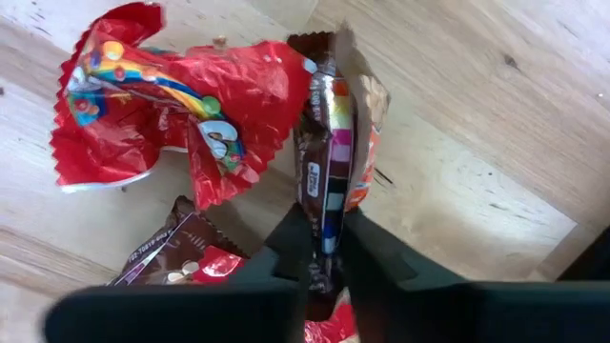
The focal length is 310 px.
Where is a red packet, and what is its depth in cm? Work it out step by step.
Position in the image: (208, 104)
Opposite edges: (59, 90), (294, 122)
Apparent span = sqrt((294 - 59)^2 + (122 - 90)^2) = 237 px
Physical span: about 5.9 cm
Depth = focal length * physical span / apparent span = 310 * 5.9 / 237 = 7.7 cm
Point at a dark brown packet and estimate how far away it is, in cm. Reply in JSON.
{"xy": [174, 247], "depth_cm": 10.4}
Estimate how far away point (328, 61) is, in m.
0.08
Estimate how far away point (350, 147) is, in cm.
8.1
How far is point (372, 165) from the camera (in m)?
0.09
